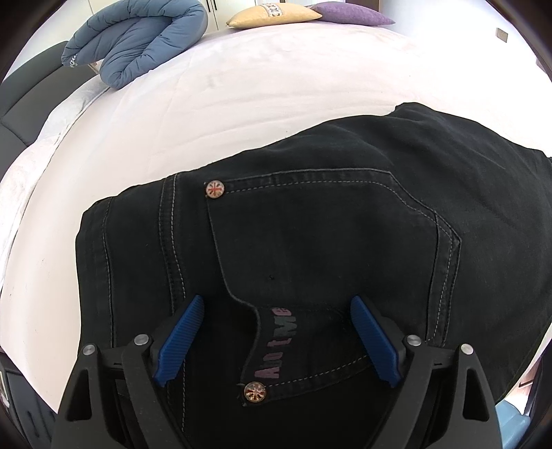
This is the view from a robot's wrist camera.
[request] i need the depth for the spot at <315, 178>
Tell me briefly.
[reply] The spot at <315, 178> lies at roughly 0.116 metres from the camera.
[request] Give an estimate of the distance between the spot at <429, 177> and the spot at <445, 225>. Tell me briefly.
[reply] The 3D distance between the spot at <429, 177> and the spot at <445, 225> comes to 0.037 metres.
[request] Where along the depth axis is the spot at <334, 371>, counting from the camera? Tell me briefly.
[reply] From where the picture was taken, the spot at <334, 371> is about 0.087 metres away.
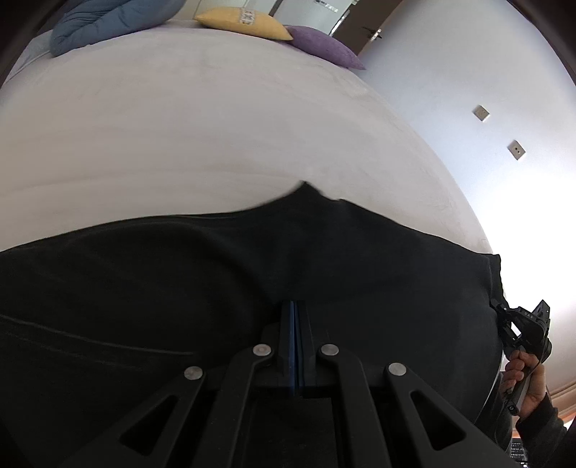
[request] i need the depth for the spot at <421, 385>
Tell me briefly.
[reply] The spot at <421, 385> lies at roughly 0.047 metres from the camera.
[request] Give an estimate of the distance between the spot at <287, 266> and the spot at <241, 224>. Tell me briefly.
[reply] The 3D distance between the spot at <287, 266> and the spot at <241, 224> comes to 0.033 metres.
[request] Where along the depth axis is the spot at <241, 224>, counting from the camera? Tell me briefly.
[reply] From where the picture was taken, the spot at <241, 224> is about 0.114 metres away.
